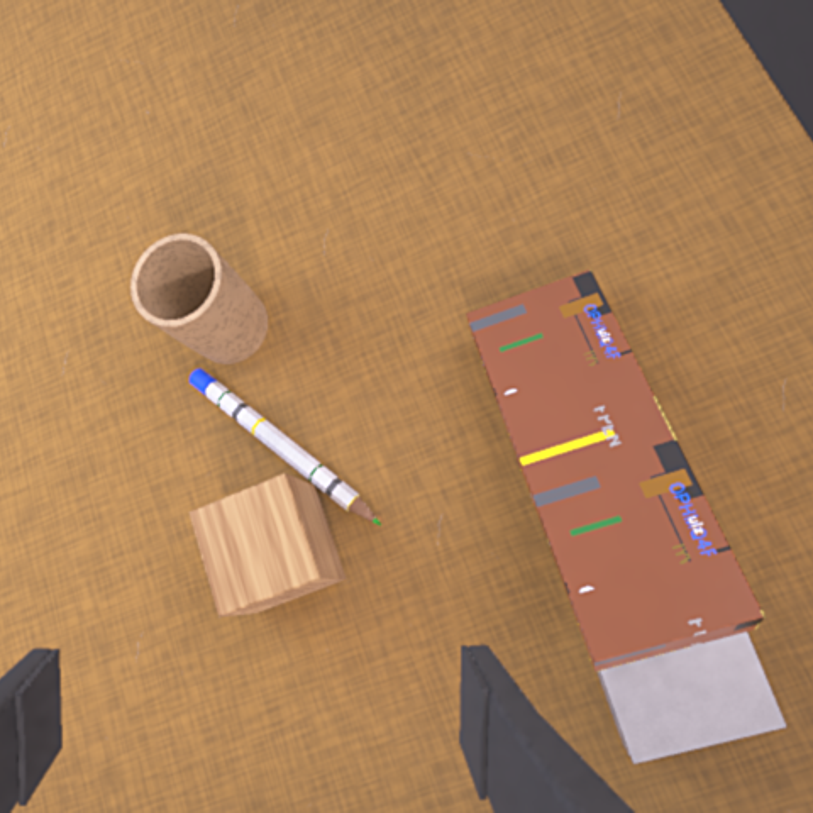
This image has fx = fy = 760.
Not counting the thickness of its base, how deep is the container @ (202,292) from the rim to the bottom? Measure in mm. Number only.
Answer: 64
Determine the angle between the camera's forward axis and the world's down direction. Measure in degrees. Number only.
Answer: 16
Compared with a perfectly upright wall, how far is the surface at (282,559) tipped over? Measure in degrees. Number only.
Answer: 90
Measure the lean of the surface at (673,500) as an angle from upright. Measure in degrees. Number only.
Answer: 75
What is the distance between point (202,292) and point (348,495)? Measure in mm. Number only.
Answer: 142
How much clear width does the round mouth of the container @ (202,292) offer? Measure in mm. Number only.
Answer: 41
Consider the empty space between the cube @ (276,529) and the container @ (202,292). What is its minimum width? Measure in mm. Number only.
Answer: 81
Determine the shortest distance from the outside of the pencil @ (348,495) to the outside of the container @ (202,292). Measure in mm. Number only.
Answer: 7
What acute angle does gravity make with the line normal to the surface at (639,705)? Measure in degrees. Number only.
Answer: 0
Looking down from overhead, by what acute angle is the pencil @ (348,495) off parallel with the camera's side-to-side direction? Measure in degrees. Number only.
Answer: 38
